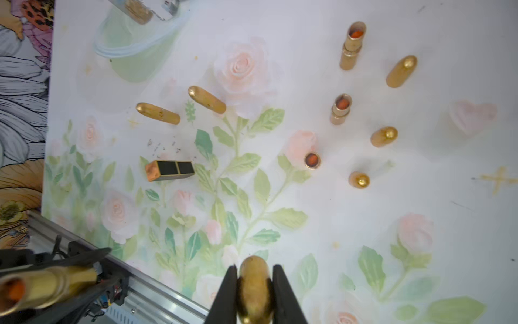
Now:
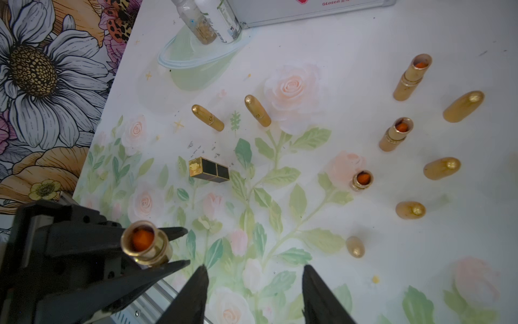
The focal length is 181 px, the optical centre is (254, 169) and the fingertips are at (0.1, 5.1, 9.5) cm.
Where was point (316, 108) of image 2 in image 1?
[268, 86]
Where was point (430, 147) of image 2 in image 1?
[375, 115]
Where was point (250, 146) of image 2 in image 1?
[210, 136]
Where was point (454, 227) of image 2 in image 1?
[397, 189]
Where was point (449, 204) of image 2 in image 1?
[394, 168]
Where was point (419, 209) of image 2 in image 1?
[363, 180]
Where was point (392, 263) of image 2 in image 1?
[348, 228]
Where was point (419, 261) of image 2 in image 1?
[369, 223]
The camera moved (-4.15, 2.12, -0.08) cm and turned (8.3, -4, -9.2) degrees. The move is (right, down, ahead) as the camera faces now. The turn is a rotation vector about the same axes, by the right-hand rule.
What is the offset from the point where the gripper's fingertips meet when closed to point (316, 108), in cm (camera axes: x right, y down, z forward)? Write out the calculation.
In image 1: (268, 86)
Lens distortion: small
Without the rotation = (268, 86) rotated by (-8.3, 4, 9.2) degrees = (290, 119)
Disparity in x = 290 - 316 = -26 px
Pixels from centre = 290 - 254 = 36 px
Depth = (focal length × move right - pixels from centre × move ahead) / disparity = (181 × (-4.15) - 36 × (-0.08)) / (-26) = (-751.15 - (-2.88)) / (-26) = -748.27 / (-26) = 28.8 cm
Right of the camera ≈ 9.9 cm
Down from the camera ≈ -9.0 cm
Offset = (right, down, depth) - fingertips = (9.9, -9.0, 28.8) - (0.1, 5.1, 9.5) = (9.8, -14.1, 19.3) cm
Would the fingertips close on that exact spot? no
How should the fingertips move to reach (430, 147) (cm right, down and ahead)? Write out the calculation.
In image 1: (375, 115)
Lens distortion: small
Without the rotation = (375, 115) rotated by (-8.3, 4, 9.2) degrees = (396, 162)
Disparity in x = 396 - 430 = -34 px
Pixels from centre = 396 - 254 = 142 px
Depth = (focal length × move right - pixels from centre × move ahead) / disparity = (181 × (-4.15) - 142 × (-0.08)) / (-34) = (-751.15 - (-11.36)) / (-34) = -739.79 / (-34) = 21.8 cm
Right of the camera = (x - centre x) × depth / focal length = (430 - 254) × 21.8 / 181 = 21.2 cm
Down from the camera = (y - centre y) × depth / focal length = (147 - 169) × 21.8 / 181 = -2.6 cm
Offset = (right, down, depth) - fingertips = (21.2, -2.6, 21.8) - (0.1, 5.1, 9.5) = (21.1, -7.7, 12.3) cm
Would the fingertips close on that exact spot? no
